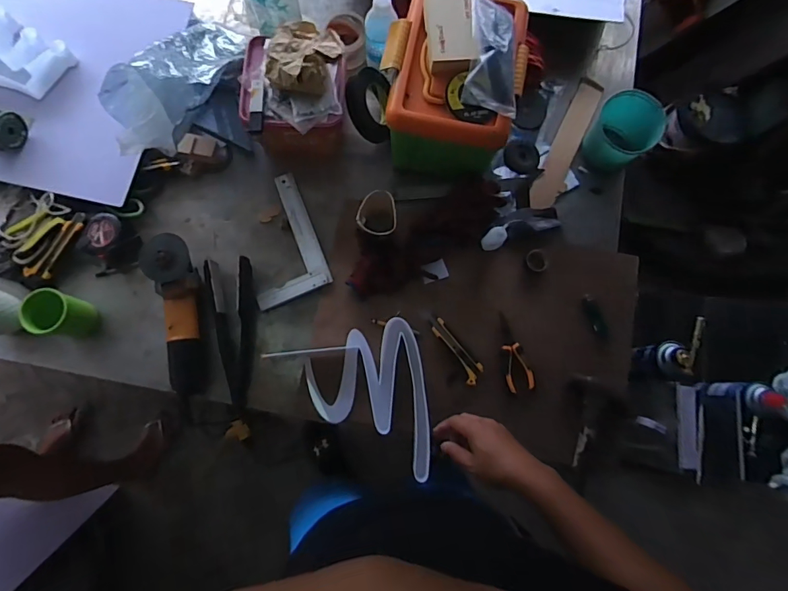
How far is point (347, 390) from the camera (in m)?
0.77
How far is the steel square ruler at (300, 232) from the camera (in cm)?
87.1
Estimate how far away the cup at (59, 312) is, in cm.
79.0
